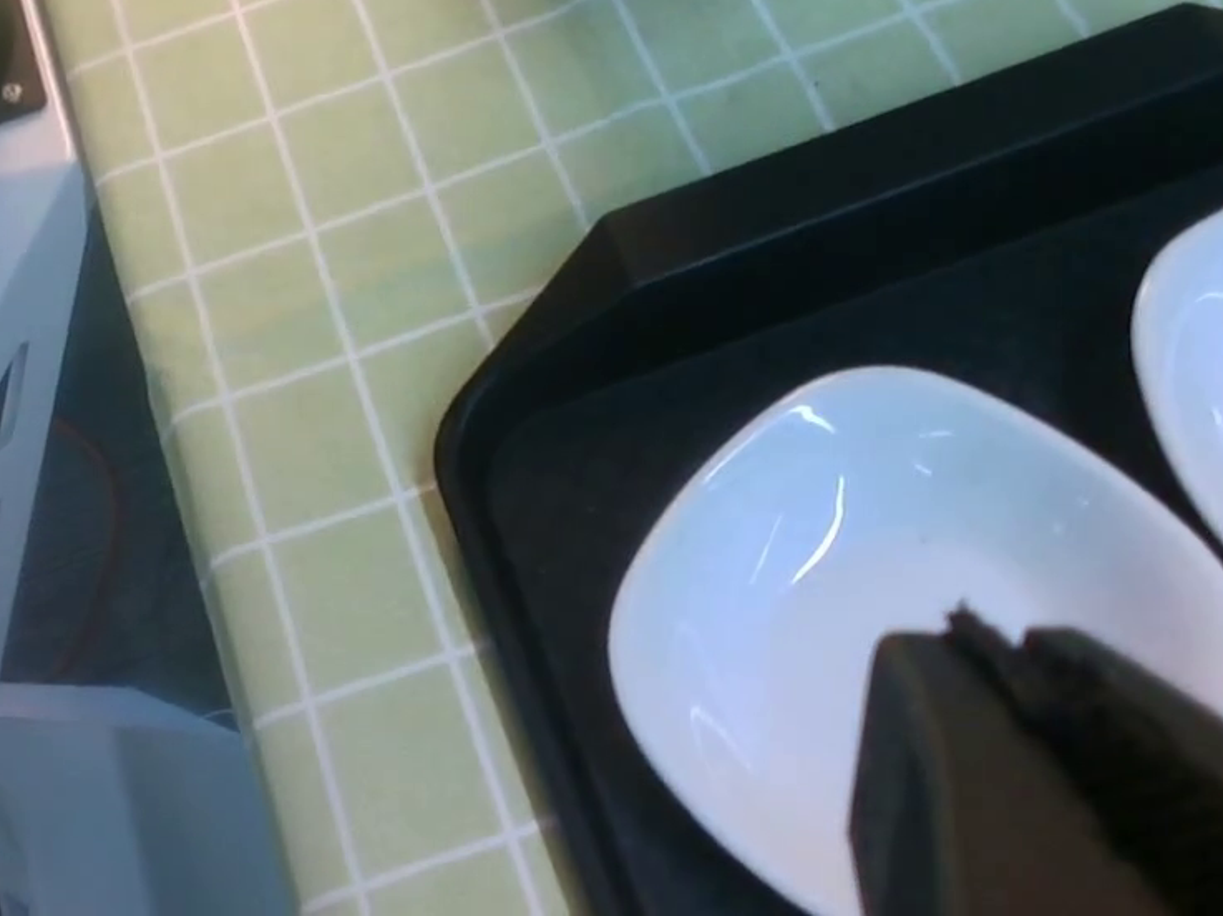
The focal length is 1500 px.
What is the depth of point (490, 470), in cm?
41.3
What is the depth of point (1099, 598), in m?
0.34
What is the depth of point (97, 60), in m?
0.51
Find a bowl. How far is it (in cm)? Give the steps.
Location: (896, 503)
Edges: (641, 747), (1141, 490)
Size in the image = sqrt((1141 - 641)**2 + (747 - 490)**2) = 562 px
Actual size ~ 13.2 cm
Depth = focal length * actual size / size in the image = 1500 * 13.2 / 562 = 35.2 cm
